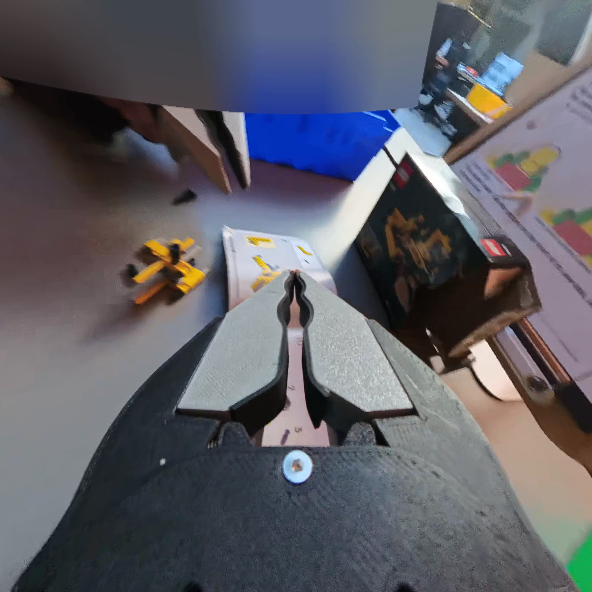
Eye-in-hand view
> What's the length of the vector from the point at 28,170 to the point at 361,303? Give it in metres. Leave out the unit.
0.333
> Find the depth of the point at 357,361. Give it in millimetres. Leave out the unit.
78
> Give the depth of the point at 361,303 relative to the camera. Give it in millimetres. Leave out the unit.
279
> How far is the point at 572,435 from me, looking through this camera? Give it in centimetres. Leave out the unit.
19.2
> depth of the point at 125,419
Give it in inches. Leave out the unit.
2.4
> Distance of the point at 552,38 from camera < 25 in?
no
